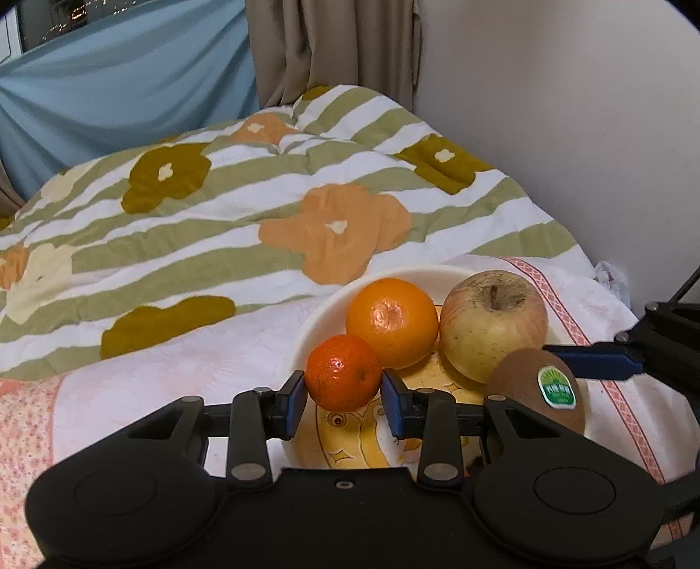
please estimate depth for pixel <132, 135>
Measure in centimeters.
96.4
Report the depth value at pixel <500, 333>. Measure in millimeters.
168
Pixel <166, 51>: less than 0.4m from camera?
No.
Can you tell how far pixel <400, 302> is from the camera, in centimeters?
19.6
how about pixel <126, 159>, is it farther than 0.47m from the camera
Yes.
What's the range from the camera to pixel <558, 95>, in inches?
23.2
